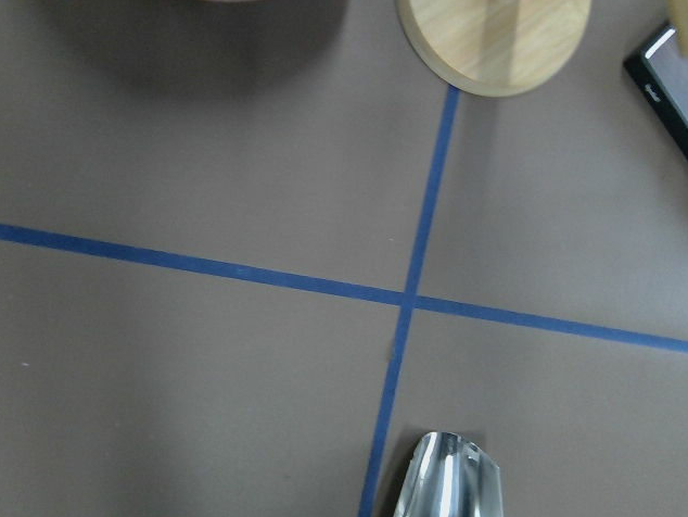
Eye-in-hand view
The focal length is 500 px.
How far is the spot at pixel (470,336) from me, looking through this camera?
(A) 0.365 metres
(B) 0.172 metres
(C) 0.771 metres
(A) 0.365 metres
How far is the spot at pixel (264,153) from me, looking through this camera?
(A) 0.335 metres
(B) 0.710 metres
(A) 0.335 metres
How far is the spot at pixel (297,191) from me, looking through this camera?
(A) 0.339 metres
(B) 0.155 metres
(A) 0.339 metres
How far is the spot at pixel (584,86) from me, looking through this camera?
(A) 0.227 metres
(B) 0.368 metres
(B) 0.368 metres
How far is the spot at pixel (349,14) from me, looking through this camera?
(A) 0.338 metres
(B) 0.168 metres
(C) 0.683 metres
(A) 0.338 metres
